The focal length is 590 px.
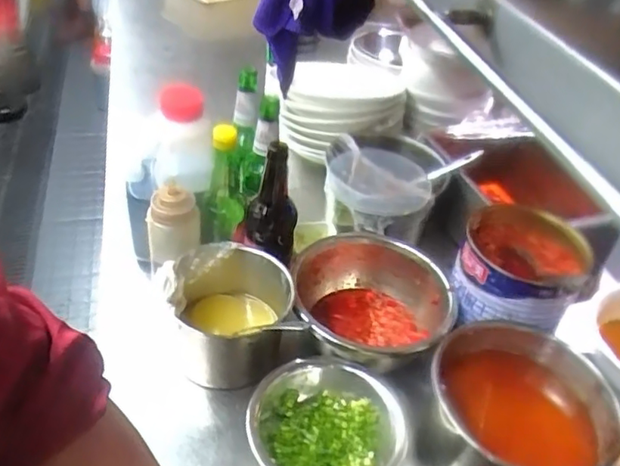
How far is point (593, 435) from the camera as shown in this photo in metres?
0.618

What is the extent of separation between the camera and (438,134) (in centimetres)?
97.1

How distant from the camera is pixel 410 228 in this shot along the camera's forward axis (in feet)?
2.932

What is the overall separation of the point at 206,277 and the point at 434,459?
372 mm

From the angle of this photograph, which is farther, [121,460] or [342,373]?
[342,373]

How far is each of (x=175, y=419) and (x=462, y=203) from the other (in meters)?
0.549

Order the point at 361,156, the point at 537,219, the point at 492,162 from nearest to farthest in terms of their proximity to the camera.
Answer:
the point at 537,219 < the point at 361,156 < the point at 492,162

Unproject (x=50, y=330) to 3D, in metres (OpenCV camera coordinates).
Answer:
(-0.151, 0.056, 0.341)

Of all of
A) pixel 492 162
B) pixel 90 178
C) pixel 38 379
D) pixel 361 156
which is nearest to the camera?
pixel 38 379

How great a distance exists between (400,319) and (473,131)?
0.374m

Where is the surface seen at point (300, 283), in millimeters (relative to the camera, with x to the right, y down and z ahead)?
(-13, 71, 828)

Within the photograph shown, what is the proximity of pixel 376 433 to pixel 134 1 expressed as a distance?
1.888 meters

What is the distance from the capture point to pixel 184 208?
73.7cm

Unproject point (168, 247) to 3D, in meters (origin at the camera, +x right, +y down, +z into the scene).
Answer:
(-0.180, 0.019, 0.748)

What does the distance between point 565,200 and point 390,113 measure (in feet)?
1.143

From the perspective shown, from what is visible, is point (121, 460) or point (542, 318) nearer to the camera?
point (121, 460)

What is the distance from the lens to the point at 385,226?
0.870 meters

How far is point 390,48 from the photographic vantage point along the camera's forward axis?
136.0 cm

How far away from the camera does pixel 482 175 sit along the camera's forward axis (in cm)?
106.0

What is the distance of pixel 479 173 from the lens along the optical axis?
3.474 feet

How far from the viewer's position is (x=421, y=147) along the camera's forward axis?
0.963 m

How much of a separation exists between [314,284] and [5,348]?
54.1cm

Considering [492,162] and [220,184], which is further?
[492,162]
